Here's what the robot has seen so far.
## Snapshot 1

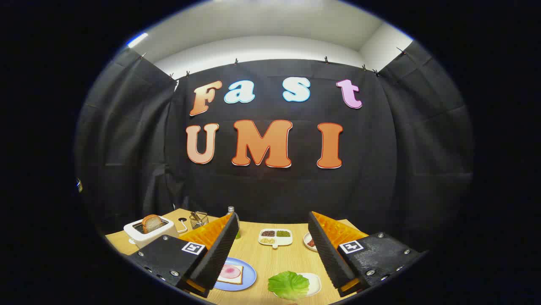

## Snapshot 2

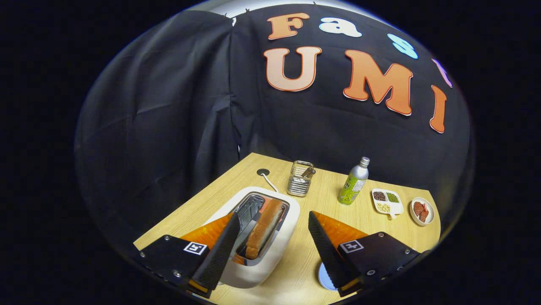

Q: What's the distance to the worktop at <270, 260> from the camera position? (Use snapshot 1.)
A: 15.1 inches
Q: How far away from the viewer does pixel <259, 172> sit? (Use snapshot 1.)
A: 32.6 inches
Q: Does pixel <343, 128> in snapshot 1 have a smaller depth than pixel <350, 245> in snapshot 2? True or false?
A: False
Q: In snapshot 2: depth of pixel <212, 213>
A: 13.9 inches
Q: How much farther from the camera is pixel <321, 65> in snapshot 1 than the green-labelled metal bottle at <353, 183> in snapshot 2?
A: 17.2 inches
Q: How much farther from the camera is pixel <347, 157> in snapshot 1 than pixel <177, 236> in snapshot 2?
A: 20.7 inches
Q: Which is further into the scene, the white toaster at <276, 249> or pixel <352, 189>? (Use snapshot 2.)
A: Pixel <352, 189>
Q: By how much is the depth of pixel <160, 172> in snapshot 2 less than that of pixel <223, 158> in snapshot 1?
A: 13.9 inches
